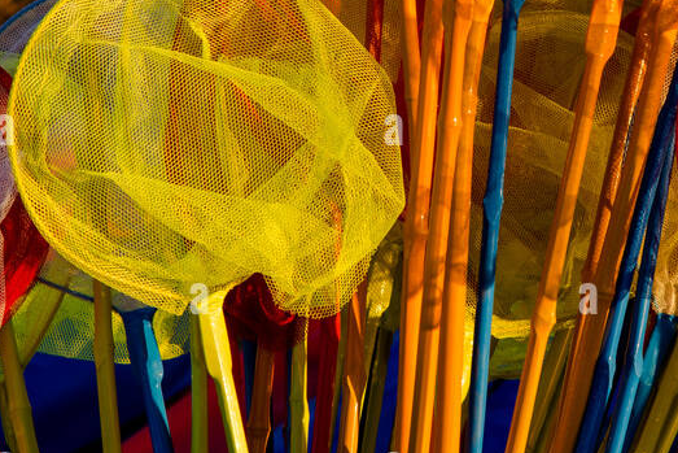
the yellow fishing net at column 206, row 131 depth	113.8 cm
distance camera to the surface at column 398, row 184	118.2 cm
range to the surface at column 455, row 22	118.7 cm
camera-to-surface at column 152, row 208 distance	113.3 cm
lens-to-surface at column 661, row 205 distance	123.1 cm
